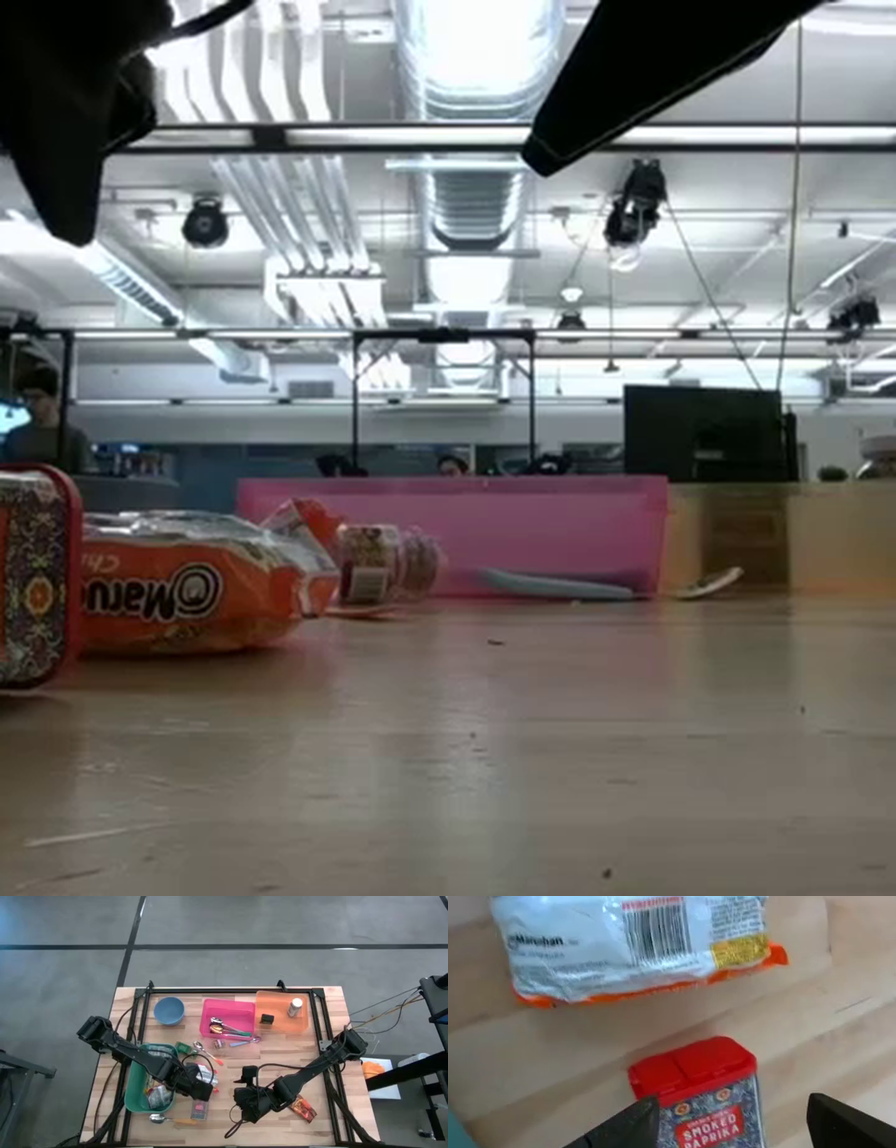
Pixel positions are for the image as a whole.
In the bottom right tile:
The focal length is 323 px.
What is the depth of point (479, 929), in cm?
14.2
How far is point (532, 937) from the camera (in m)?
0.122
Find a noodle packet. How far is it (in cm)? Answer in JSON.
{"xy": [639, 929], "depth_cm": 13.2}
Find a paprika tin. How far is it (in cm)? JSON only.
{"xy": [703, 1118], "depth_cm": 17.0}
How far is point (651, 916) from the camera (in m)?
0.133
